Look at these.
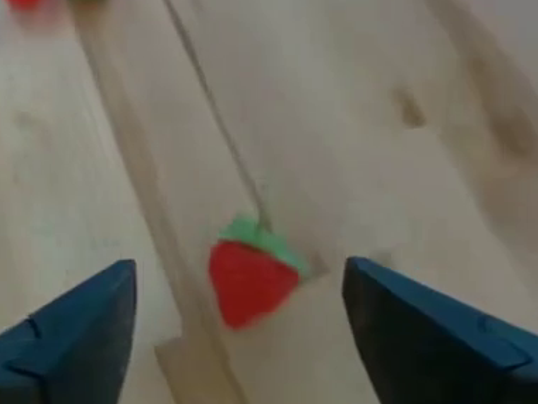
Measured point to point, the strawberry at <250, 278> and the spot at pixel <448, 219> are nine centimetres apart.
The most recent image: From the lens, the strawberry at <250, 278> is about seventeen centimetres away.
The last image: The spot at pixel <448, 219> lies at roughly twenty centimetres from the camera.
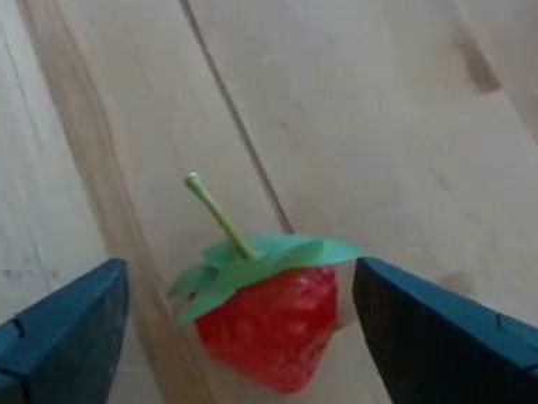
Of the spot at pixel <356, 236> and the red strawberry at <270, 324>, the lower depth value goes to the red strawberry at <270, 324>.
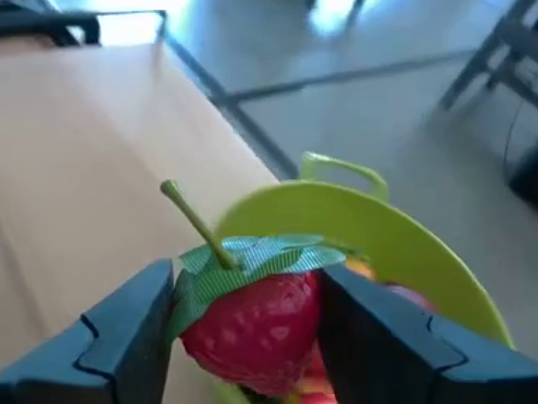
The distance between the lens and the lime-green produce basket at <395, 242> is twenty-six centimetres.
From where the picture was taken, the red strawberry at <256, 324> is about nine centimetres away.
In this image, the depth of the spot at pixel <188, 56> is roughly two hundred forty-four centimetres.
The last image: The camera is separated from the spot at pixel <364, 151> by two hundred forty centimetres.
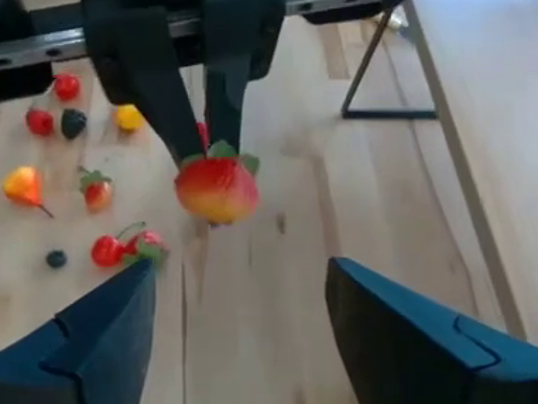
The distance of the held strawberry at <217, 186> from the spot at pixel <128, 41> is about six centimetres.
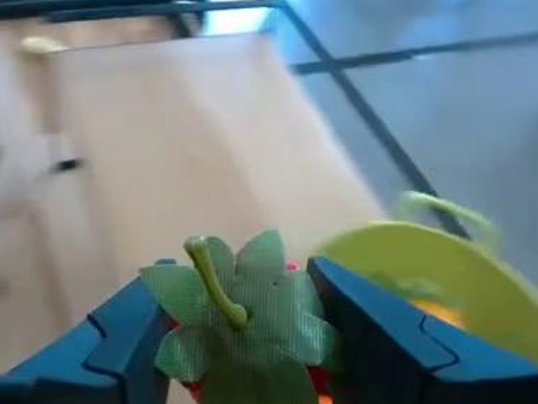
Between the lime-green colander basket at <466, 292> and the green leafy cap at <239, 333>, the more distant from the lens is the lime-green colander basket.
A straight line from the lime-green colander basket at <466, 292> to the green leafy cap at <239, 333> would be twenty-one centimetres long.
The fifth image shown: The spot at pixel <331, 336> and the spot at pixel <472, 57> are two hundred eighty-three centimetres apart.
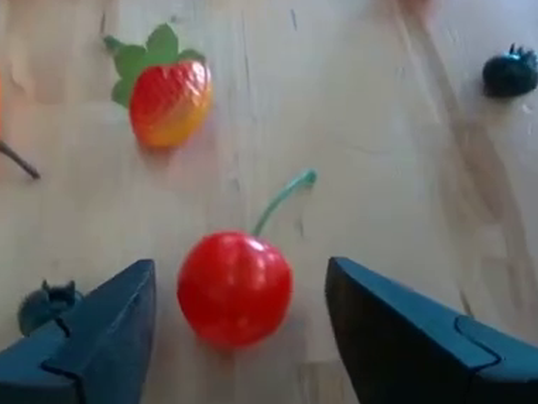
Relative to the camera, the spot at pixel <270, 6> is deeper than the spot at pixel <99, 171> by three centimetres.
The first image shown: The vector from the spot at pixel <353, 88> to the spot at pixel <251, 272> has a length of ten centimetres.
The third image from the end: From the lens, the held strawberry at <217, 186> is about fourteen centimetres away.
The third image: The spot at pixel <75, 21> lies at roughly sixty centimetres from the camera.
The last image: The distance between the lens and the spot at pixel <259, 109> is fourteen centimetres.
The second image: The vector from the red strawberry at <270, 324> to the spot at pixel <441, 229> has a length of six centimetres.
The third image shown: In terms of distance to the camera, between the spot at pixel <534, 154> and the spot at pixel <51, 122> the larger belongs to the spot at pixel <534, 154>.
